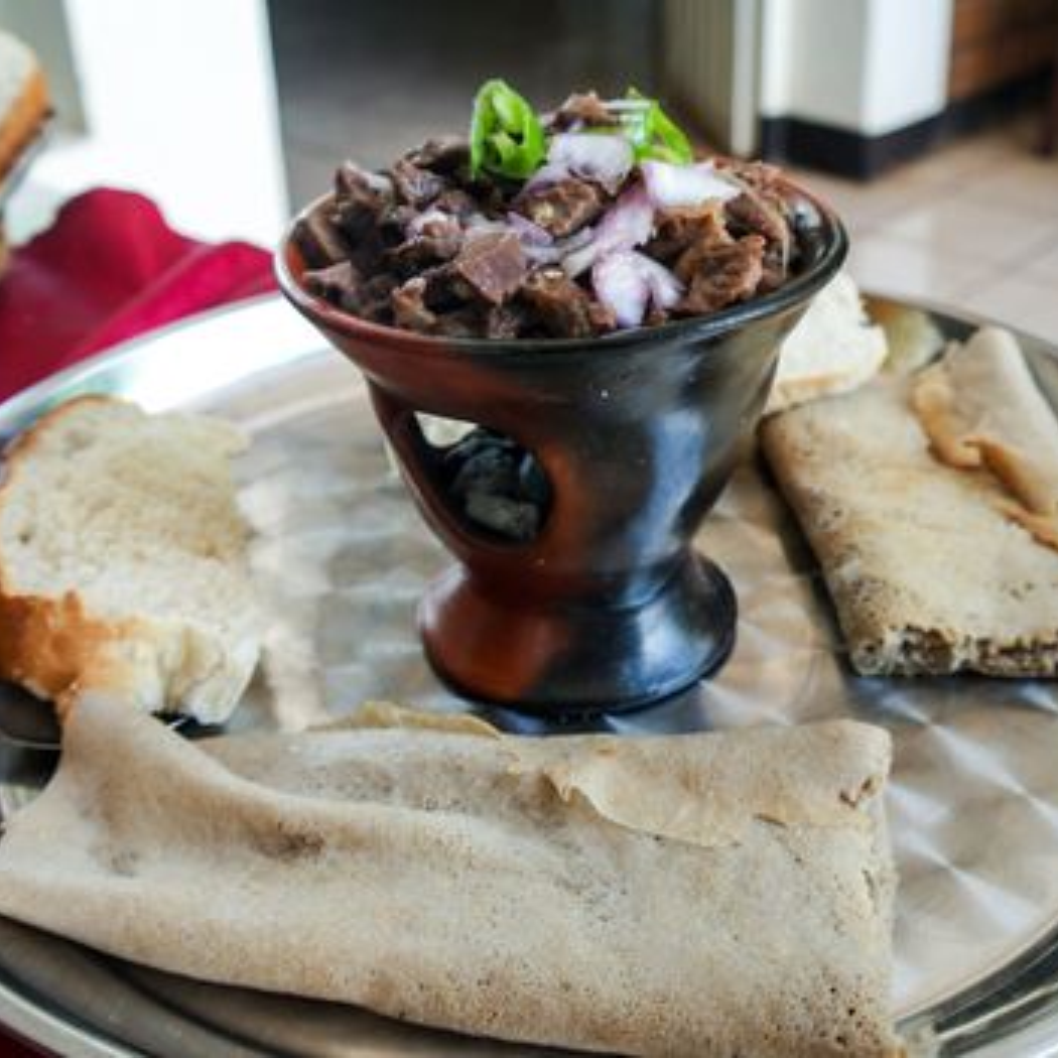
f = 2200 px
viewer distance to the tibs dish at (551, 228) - 0.541 metres.
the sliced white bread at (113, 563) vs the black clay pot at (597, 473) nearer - The black clay pot.
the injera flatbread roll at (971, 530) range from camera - 0.640 metres.
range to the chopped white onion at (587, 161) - 0.560 metres.
